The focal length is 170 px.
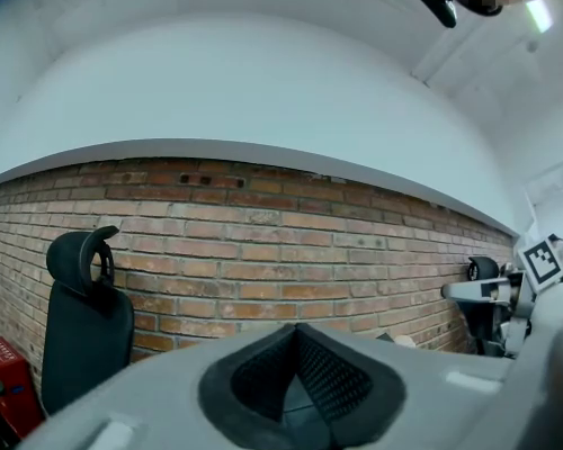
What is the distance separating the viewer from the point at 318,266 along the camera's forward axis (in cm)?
52.8

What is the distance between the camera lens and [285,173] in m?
0.612

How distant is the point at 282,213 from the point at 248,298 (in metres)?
0.290

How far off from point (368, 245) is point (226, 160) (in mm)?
605

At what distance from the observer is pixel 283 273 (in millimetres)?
503

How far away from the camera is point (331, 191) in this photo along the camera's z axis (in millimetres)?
623

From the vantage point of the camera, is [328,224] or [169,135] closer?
[169,135]

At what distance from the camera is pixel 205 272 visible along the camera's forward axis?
468mm

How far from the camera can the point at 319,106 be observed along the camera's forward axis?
0.557 metres

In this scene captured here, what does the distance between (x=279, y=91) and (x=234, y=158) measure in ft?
1.004

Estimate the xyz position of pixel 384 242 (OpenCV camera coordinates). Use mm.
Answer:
(409, 63, 602)

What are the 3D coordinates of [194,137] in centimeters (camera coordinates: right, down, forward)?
(-24.8, -25.0, 43.9)

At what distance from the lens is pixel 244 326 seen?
1.433ft

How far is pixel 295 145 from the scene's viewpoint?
0.482 m

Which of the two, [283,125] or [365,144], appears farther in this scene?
[365,144]

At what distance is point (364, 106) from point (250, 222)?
26.97 inches

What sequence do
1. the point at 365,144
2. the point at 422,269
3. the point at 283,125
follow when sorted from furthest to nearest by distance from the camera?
the point at 422,269
the point at 365,144
the point at 283,125

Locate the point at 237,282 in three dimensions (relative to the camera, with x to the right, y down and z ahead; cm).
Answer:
(-13.2, 16.8, 47.4)

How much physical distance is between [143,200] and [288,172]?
1.689 feet

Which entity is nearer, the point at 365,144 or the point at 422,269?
the point at 365,144

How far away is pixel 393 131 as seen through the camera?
1.992ft

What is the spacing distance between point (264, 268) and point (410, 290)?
608 millimetres

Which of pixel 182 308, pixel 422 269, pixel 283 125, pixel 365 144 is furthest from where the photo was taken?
pixel 422 269
